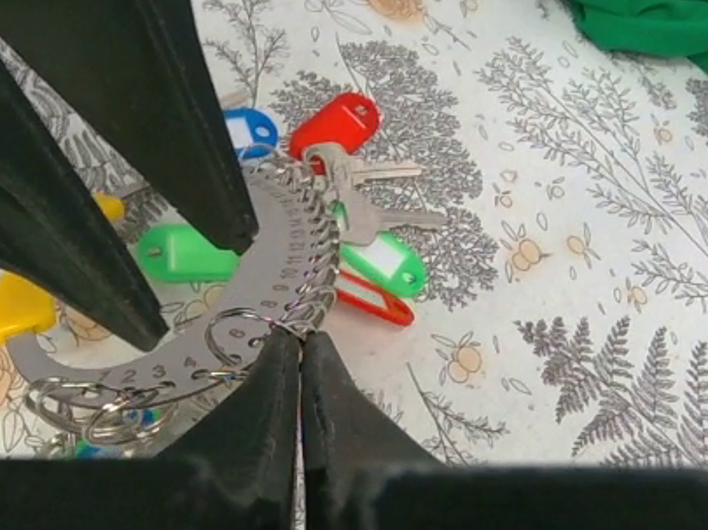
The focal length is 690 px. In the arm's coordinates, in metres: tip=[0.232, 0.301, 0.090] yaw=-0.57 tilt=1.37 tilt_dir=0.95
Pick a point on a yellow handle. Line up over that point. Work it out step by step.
Yellow handle: at (21, 308)
Spot straight below the gripper: (241, 438)
Gap right in the picture ≈ -0.066 m
Gap up in the picture ≈ 0.019 m
Picture right, in the arm's axes = (cos(yaw), sin(yaw)) = (cos(-0.57), sin(-0.57)) = (0.842, -0.540)
Picture up, in the arm's axes = (-sin(yaw), cos(yaw)) = (0.540, 0.842)
Move = gap right * picture right + gap up * picture up = -0.066 * (0.842, -0.540) + 0.019 * (0.540, 0.842) = (-0.045, 0.052) m
Target = tip + move = (0.232, 0.301) + (-0.045, 0.052) = (0.187, 0.353) m
Distance to move = sqrt((-0.045)^2 + 0.052^2) = 0.069 m
Already lined up (within 0.02 m)? 0.069 >= 0.02, so no
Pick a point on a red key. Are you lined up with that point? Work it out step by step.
Red key: at (347, 119)
Spot straight below the gripper: (241, 438)
Gap right in the picture ≈ 0.036 m
Gap up in the picture ≈ 0.131 m
Picture right, in the arm's axes = (cos(yaw), sin(yaw)) = (cos(-0.57), sin(-0.57)) = (0.842, -0.540)
Picture up, in the arm's axes = (-sin(yaw), cos(yaw)) = (0.540, 0.842)
Move = gap right * picture right + gap up * picture up = 0.036 * (0.842, -0.540) + 0.131 * (0.540, 0.842) = (0.101, 0.091) m
Target = tip + move = (0.232, 0.301) + (0.101, 0.091) = (0.333, 0.392) m
Distance to move = sqrt(0.101^2 + 0.091^2) = 0.136 m
Lined up (within 0.02 m)? 0.136 >= 0.02, so no
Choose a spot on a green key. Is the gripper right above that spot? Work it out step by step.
Green key: at (172, 251)
Spot straight below the gripper: (241, 438)
Gap right in the picture ≈ -0.029 m
Gap up in the picture ≈ 0.056 m
Picture right, in the arm's axes = (cos(yaw), sin(yaw)) = (cos(-0.57), sin(-0.57)) = (0.842, -0.540)
Picture up, in the arm's axes = (-sin(yaw), cos(yaw)) = (0.540, 0.842)
Move = gap right * picture right + gap up * picture up = -0.029 * (0.842, -0.540) + 0.056 * (0.540, 0.842) = (0.006, 0.063) m
Target = tip + move = (0.232, 0.301) + (0.006, 0.063) = (0.238, 0.364) m
Distance to move = sqrt(0.006^2 + 0.063^2) = 0.063 m
Lined up (within 0.02 m)? 0.063 >= 0.02, so no
